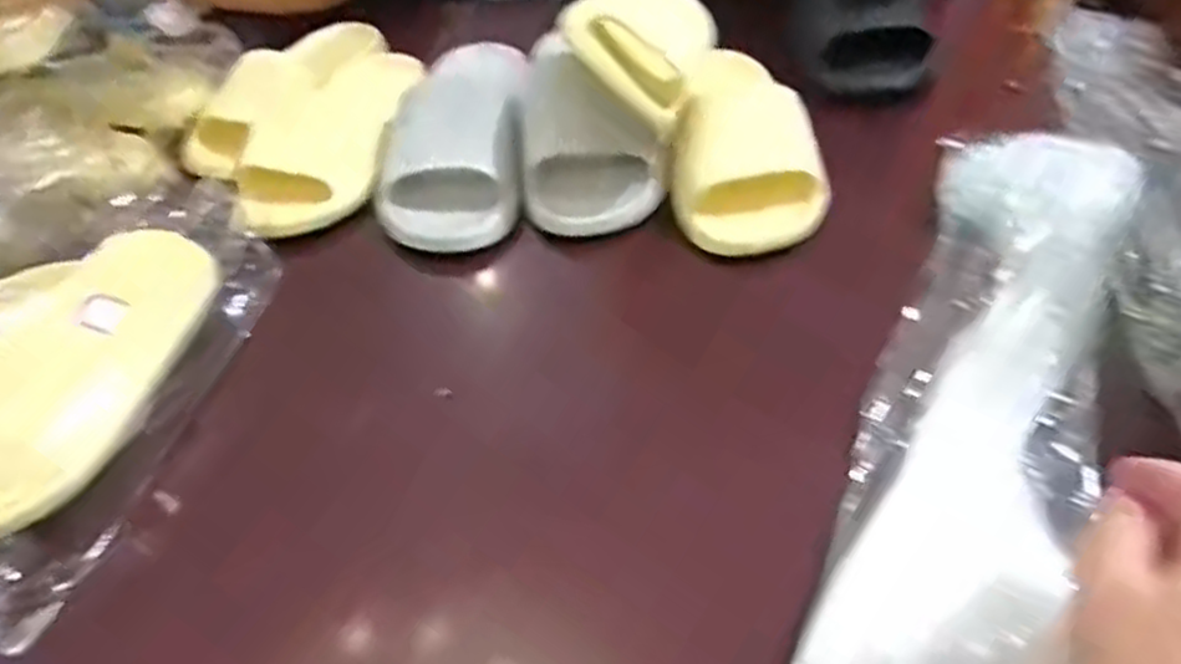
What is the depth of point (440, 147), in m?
0.683
